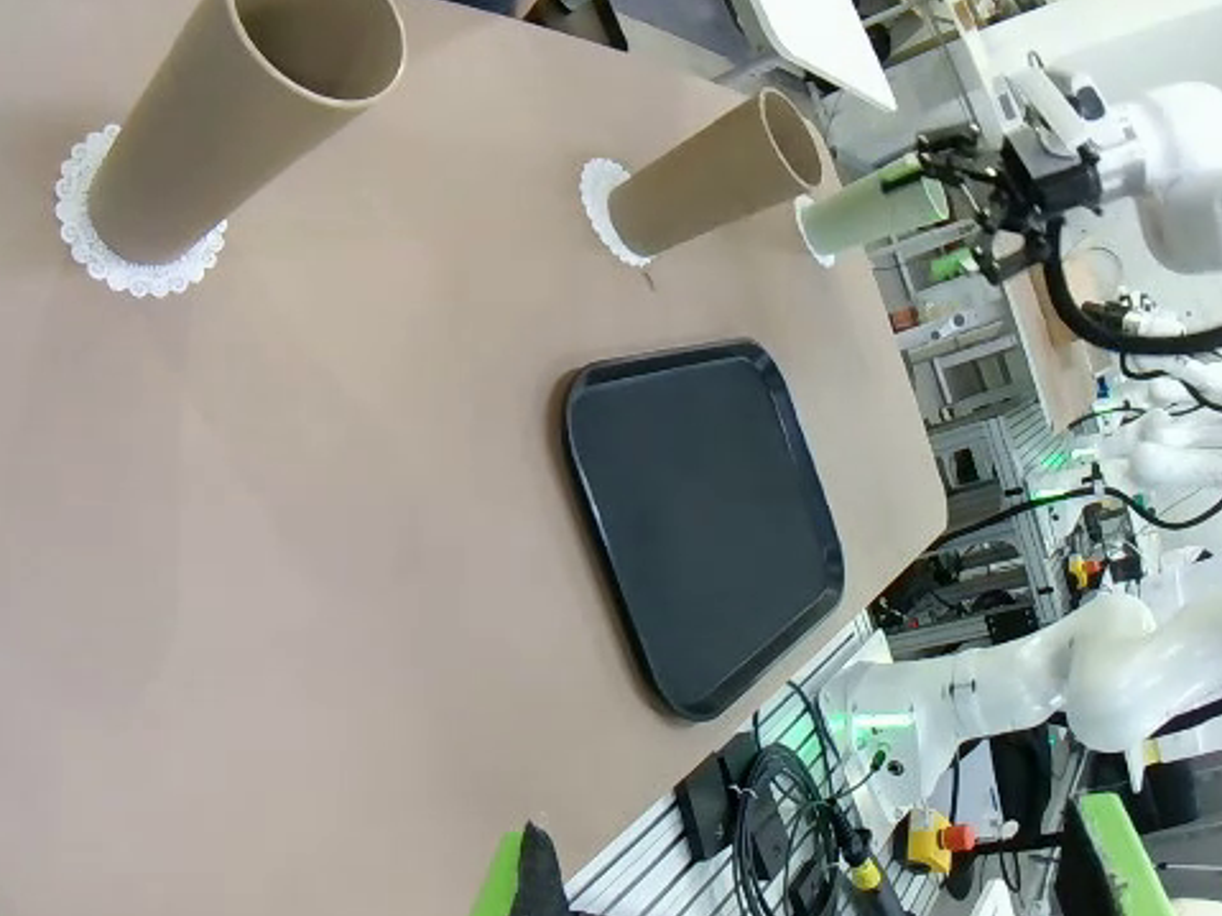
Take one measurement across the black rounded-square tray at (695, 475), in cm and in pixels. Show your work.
Real size ≈ 26.4 cm
Opposite edges: (653, 355), (762, 669)
Apparent size = √((762 - 653)² + (669 - 355)²) = 332 px
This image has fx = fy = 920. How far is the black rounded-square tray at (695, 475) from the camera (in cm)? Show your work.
Distance = focal length × real size / apparent size = 920 × 26.4 / 332 = 73.2 cm
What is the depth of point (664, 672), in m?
0.64
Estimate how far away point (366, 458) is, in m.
0.46
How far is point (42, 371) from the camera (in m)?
0.31
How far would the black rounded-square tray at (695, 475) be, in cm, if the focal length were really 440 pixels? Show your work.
Distance = focal length × real size / apparent size = 440 × 26.4 / 332 = 35.0 cm
